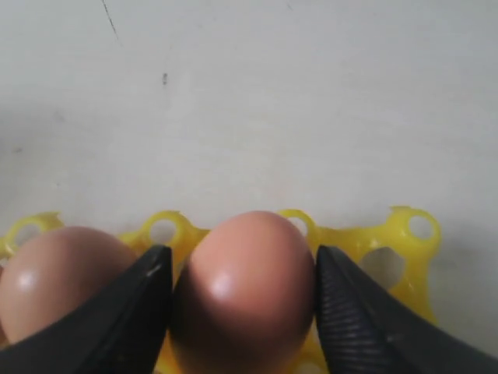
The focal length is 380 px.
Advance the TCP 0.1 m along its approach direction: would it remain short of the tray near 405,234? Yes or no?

no

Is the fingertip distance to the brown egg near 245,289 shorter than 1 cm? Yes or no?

no

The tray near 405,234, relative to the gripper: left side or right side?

right

